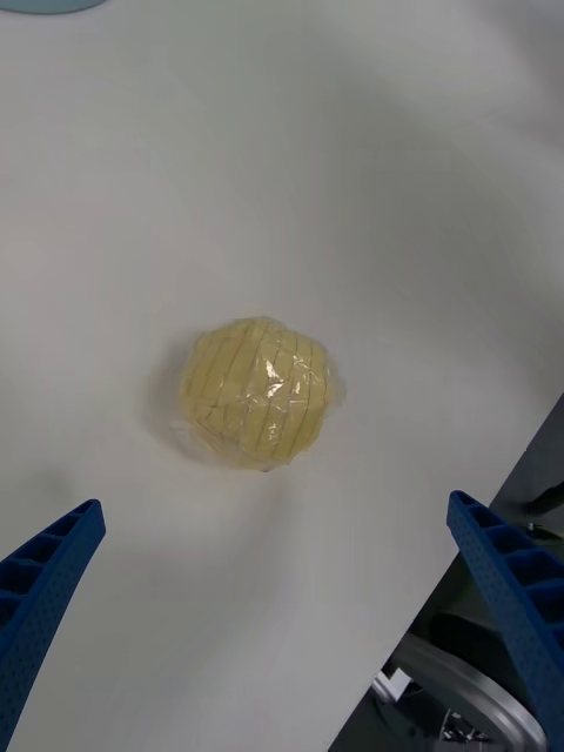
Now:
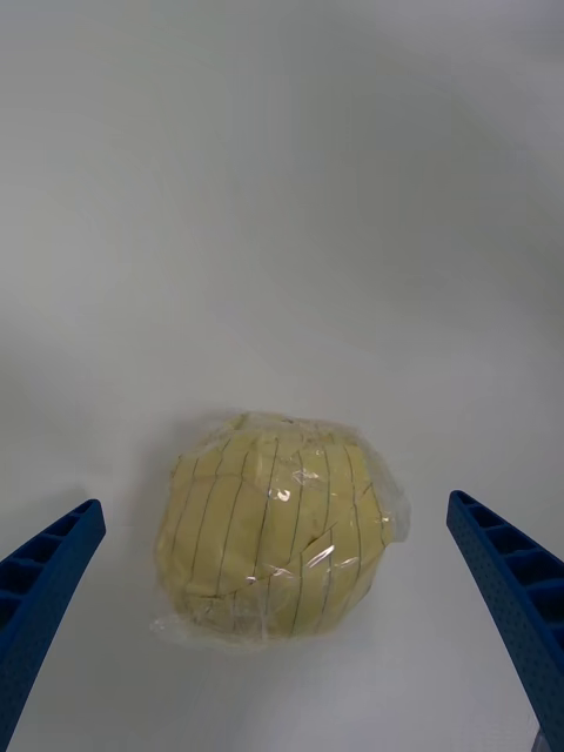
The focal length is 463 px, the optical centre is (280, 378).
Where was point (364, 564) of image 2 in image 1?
[310, 409]
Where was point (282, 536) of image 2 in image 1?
[262, 375]
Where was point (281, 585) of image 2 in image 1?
[256, 405]
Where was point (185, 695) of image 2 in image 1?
[176, 509]
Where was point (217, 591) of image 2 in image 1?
[217, 403]
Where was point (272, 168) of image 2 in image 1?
[290, 173]
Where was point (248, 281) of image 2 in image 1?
[261, 246]
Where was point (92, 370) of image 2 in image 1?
[144, 284]
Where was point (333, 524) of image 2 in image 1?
[294, 377]
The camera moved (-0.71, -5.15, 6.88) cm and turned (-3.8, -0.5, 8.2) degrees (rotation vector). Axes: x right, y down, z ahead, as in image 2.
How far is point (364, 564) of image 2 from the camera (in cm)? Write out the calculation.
In image 1: (310, 409)
Lens distortion: small
With the camera's turn undone = (310, 409) rotated by (3.8, 0.5, -8.2) degrees = (316, 373)
Shift in y = 373 − 564 = -191 px
Pixels from centre = 373 − 378 = -5 px
Depth = (focal length × move down − pixels from centre × move ahead) / shift = (463 × (-5.15) − (-5) × 6.88) / (-191) = (-2384.45 − (-34.4)) / (-191) = -2350.05 / (-191) = 12.3 cm
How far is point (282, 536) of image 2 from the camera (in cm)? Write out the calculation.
In image 1: (262, 375)
Lens distortion: small
With the camera's turn undone = (262, 375) rotated by (3.8, 0.5, -8.2) degrees = (264, 347)
Shift in y = 347 − 536 = -189 px
Pixels from centre = 347 − 378 = -31 px
Depth = (focal length × move down − pixels from centre × move ahead) / shift = (463 × (-5.15) − (-31) × 6.88) / (-189) = (-2384.45 − (-213.28)) / (-189) = -2171.17 / (-189) = 11.5 cm
